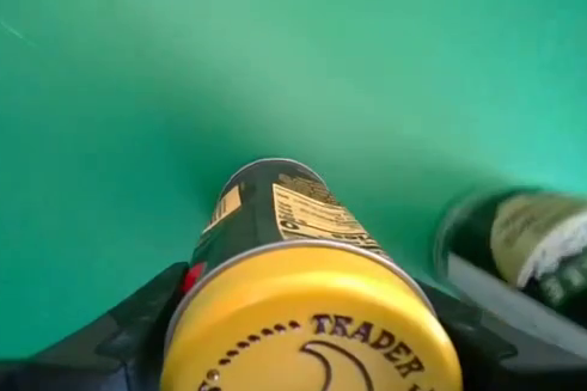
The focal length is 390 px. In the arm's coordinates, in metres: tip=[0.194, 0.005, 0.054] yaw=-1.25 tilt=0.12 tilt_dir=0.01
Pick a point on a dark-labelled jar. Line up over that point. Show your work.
Dark-labelled jar: pixel (537, 256)
Spot straight below the gripper: (285, 280)
Gap right in the picture ≈ 0.092 m
Gap up in the picture ≈ -0.002 m
Picture right, in the arm's axes = (cos(yaw), sin(yaw)) = (cos(-1.25), sin(-1.25)) = (0.315, -0.949)
Picture up, in the arm's axes = (-sin(yaw), cos(yaw)) = (0.949, 0.315)
Move = gap right × picture right + gap up × picture up = 0.092 × (0.315, -0.949) + (-0.002) × (0.949, 0.315) = (0.027, -0.088) m
Target = tip + move = (0.194, 0.005) + (0.027, -0.088) = (0.221, -0.083) m
Distance to move = √(0.027² + (-0.088)²) = 0.092 m
Lined up before moving (within 0.02 m)? 0.092 ≥ 0.02, so no
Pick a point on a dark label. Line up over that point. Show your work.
Dark label: pixel (256, 219)
Spot straight below the gripper: (285, 280)
Gap right in the picture ≈ -0.009 m
Gap up in the picture ≈ 0.024 m
Picture right, in the arm's axes = (cos(yaw), sin(yaw)) = (cos(-1.25), sin(-1.25)) = (0.315, -0.949)
Picture up, in the arm's axes = (-sin(yaw), cos(yaw)) = (0.949, 0.315)
Move = gap right × picture right + gap up × picture up = -0.009 × (0.315, -0.949) + 0.024 × (0.949, 0.315) = (0.020, 0.016) m
Target = tip + move = (0.194, 0.005) + (0.020, 0.016) = (0.214, 0.021) m
Distance to move = √(0.020² + 0.016²) = 0.026 m
Lined up before moving (within 0.02 m)? 0.026 ≥ 0.02, so no
